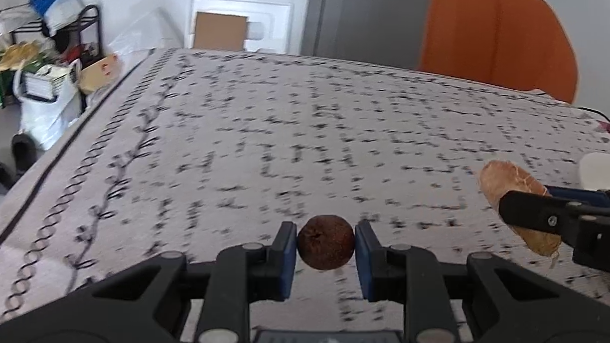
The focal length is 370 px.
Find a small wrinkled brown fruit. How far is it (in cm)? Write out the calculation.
Location: (327, 243)
Endpoints: (325, 215), (325, 270)
Apparent size = 270 − 215 = 55 px
Actual size ≈ 2.1 cm
Depth = focal length × actual size ÷ apparent size = 370 × 2.1 ÷ 55 = 14.1 cm
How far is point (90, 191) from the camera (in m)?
0.22
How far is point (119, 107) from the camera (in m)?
0.31
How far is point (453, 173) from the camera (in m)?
0.31
